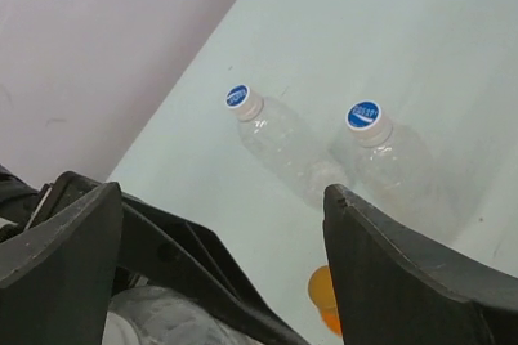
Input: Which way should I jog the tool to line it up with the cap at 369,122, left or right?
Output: Right.
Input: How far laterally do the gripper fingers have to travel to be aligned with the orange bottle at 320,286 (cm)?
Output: 8.4cm to the right.
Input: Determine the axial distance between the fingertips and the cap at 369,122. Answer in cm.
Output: 16.7cm.
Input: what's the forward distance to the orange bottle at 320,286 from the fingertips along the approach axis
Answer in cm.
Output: 9.3cm.
